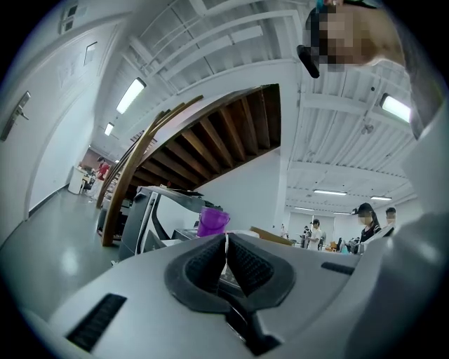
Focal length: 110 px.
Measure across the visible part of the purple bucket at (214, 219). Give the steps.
True size ≈ 13.4 cm
Edge pixels: (199, 221), (225, 225)
Size in the image = sqrt((225 - 199)^2 + (225 - 221)^2) = 26 px
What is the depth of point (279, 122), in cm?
148.2
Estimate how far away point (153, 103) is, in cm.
163.9
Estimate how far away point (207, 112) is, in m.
1.080
